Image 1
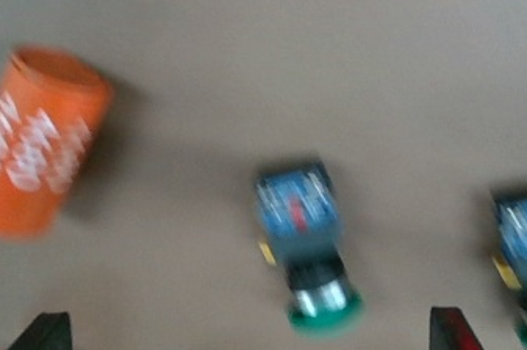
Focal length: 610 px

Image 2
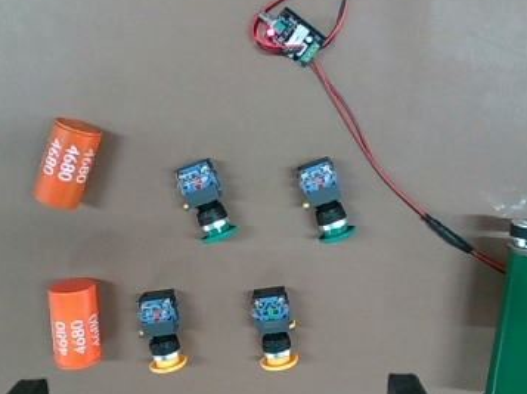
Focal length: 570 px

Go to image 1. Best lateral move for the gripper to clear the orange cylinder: right.
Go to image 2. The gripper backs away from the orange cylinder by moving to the right.
